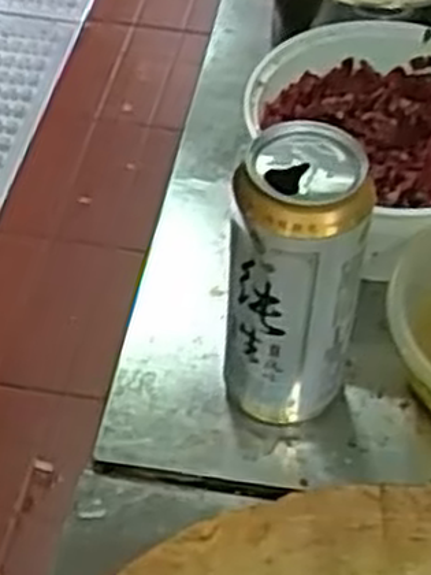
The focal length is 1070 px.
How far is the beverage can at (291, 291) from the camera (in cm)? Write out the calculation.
Edges: (304, 120), (291, 424)
Actual size ≈ 15.0 cm
Apparent size = √((304 − 291)² + (424 − 120)²) = 304 px
Distance = focal length × actual size ÷ apparent size = 1070 × 15.0 ÷ 304 = 52.8 cm
